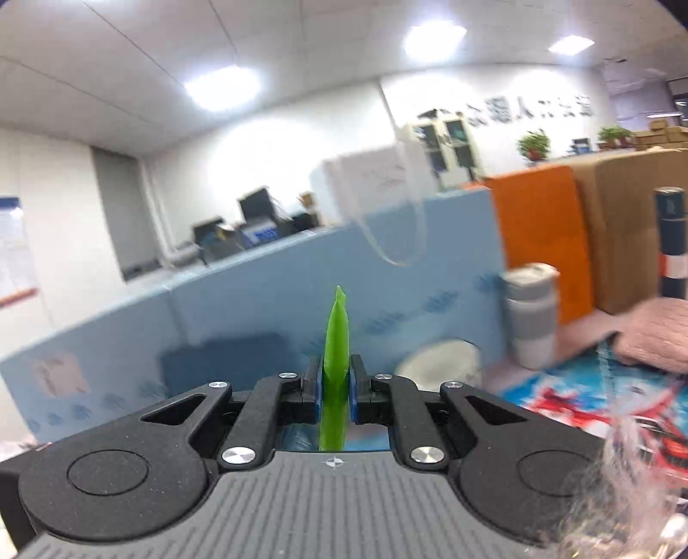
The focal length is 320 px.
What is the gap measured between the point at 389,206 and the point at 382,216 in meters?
0.030

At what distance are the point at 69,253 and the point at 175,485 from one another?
301.4 centimetres

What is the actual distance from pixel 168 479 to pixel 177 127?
13.472 feet

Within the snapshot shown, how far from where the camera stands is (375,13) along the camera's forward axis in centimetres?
200.5

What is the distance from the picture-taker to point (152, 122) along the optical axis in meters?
2.766

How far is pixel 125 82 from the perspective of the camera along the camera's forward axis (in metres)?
1.815

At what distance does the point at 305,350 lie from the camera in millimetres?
417

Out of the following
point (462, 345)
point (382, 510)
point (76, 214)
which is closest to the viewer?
point (382, 510)

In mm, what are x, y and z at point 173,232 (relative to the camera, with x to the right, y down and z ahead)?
(-2117, -715, 3921)

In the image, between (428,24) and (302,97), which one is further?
(302,97)

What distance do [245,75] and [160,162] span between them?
1918 mm

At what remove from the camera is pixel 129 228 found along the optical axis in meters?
3.134

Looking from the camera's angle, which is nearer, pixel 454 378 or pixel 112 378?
pixel 454 378

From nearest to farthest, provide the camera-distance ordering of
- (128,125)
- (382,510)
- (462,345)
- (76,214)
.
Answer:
1. (382,510)
2. (462,345)
3. (76,214)
4. (128,125)

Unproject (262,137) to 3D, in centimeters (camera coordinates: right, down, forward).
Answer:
(-87.7, -188.2, 372.9)

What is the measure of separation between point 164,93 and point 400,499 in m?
3.312

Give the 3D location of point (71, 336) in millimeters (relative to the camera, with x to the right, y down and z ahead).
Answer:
(-420, 81, 388)

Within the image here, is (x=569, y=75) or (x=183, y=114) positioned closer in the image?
(x=183, y=114)

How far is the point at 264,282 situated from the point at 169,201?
419.4 centimetres

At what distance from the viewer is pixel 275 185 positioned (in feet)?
12.608

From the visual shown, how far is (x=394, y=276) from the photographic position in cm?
41.5

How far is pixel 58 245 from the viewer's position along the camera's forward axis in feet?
6.378

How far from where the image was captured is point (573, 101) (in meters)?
3.486
